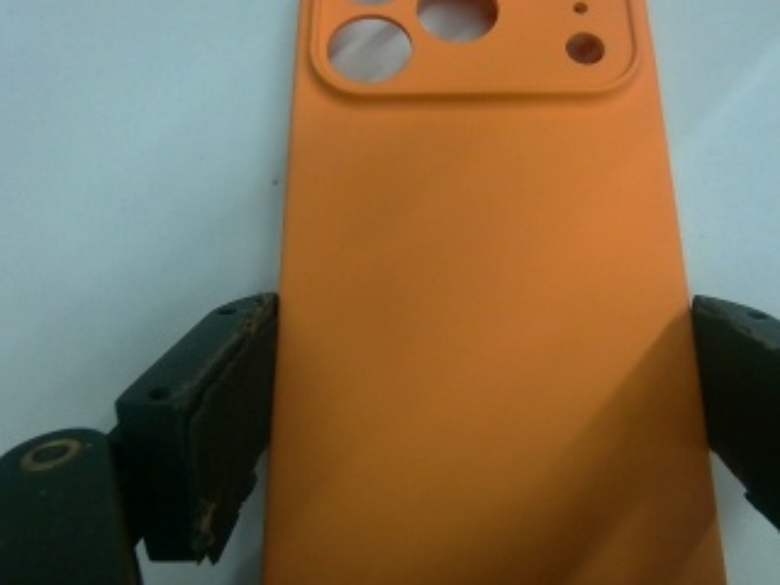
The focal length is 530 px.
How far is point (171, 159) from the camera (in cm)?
11.7
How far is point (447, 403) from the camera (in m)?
0.082
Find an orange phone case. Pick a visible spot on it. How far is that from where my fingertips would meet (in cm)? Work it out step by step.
Where the fingertips would meet: at (481, 327), depth ≈ 11.4 cm
Orange phone case: at (491, 454), depth ≈ 8.0 cm
Ahead = object depth - fingertip depth = 8.0 - 11.4 = -3.4 cm
Right of the fingertips ≈ -0.1 cm
Down from the fingertips ≈ 1.7 cm
Straight-line distance = √(ahead² + right² + down²) = √((-3.4)² + (-0.1)² + 1.7²) = 3.8 cm
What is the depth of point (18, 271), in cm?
11.1
